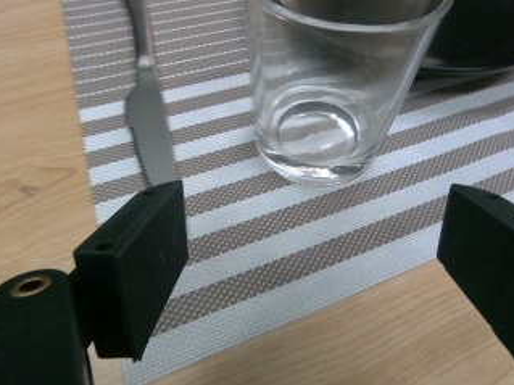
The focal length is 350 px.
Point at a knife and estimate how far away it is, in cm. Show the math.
Pixel: (145, 108)
Edge pixels: (127, 95), (159, 89)
Size in the image = sqrt((159 - 127)^2 + (95 - 89)^2) = 33 px
Real size ≈ 1.8 cm
Depth = focal length * real size / size in the image = 350 * 1.8 / 33 = 19.1 cm
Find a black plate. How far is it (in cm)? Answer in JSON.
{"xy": [497, 33], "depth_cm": 23.9}
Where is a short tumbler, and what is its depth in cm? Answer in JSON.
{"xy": [337, 50], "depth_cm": 10.7}
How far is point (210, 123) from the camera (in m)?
0.20
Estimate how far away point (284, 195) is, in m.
0.17
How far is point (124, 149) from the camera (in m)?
0.18
